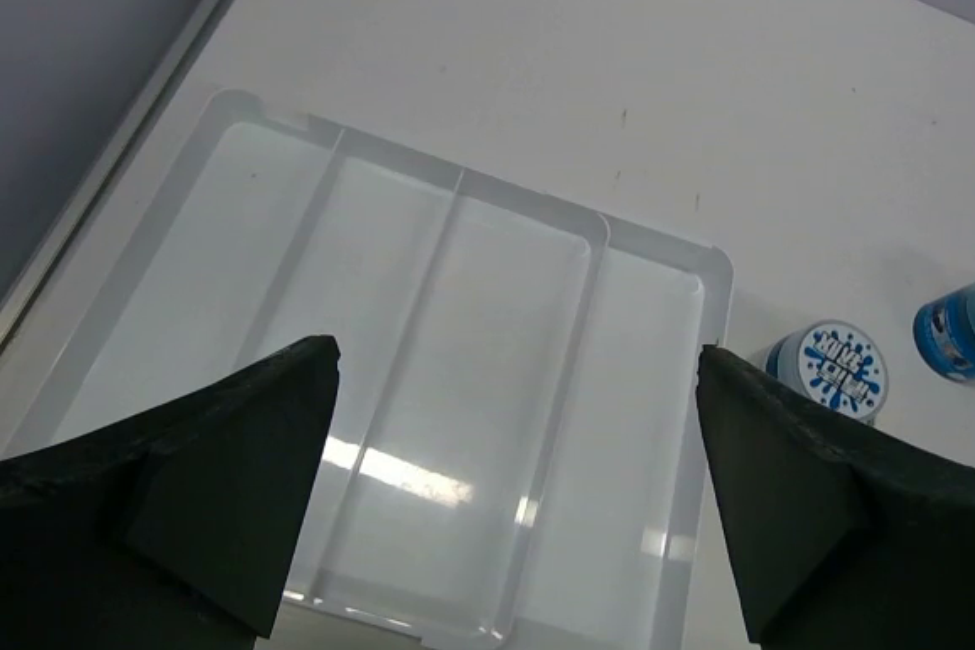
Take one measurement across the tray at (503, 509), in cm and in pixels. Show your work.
Real span ≈ 37.1 cm
Opposite edges: (102, 292), (701, 490)
Span in the image = sqrt((701 - 102)^2 + (490 - 292)^2) = 631 px
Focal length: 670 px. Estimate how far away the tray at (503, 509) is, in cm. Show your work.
Distance = focal length * real span / span in the image = 670 * 37.1 / 631 = 39.4 cm
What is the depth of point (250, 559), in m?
0.107
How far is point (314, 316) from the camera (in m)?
0.400
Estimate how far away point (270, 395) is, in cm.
11.5
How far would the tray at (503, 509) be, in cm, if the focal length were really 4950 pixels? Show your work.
Distance = focal length * real span / span in the image = 4950 * 37.1 / 631 = 291.0 cm
